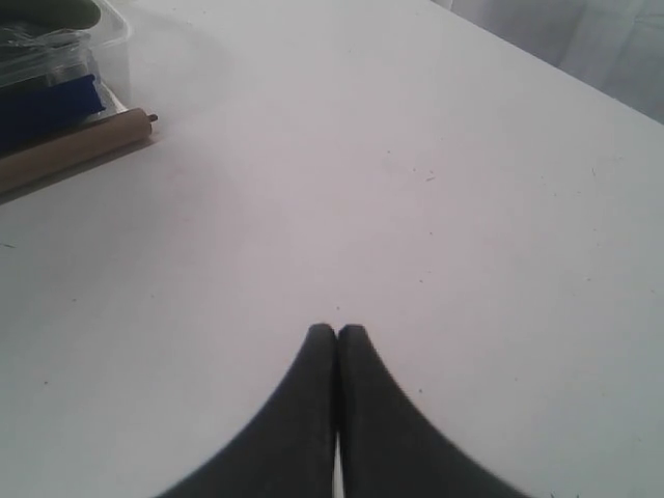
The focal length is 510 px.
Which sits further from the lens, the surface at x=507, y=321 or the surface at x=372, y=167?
the surface at x=372, y=167
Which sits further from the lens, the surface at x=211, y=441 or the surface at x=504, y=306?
the surface at x=504, y=306
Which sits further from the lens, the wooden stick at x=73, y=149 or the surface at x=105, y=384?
the wooden stick at x=73, y=149
